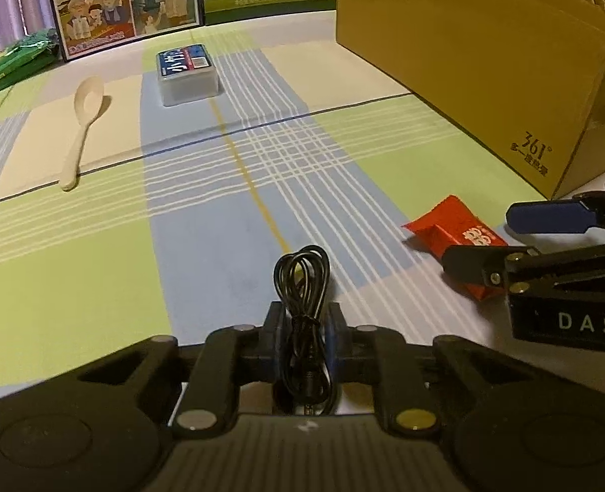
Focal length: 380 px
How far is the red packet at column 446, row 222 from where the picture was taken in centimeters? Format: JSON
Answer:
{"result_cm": 18.8}
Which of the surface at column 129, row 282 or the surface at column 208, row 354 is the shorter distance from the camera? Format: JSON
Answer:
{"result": "surface at column 208, row 354"}
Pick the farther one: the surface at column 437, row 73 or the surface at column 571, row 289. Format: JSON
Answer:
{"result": "surface at column 437, row 73"}
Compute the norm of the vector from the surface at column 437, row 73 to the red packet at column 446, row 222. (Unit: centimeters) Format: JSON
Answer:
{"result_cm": 17.7}
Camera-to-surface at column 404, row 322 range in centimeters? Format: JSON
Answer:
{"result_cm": 17.4}
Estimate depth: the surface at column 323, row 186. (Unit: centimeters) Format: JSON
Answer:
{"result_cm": 24.3}
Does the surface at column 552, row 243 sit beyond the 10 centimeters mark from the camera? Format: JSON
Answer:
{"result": true}
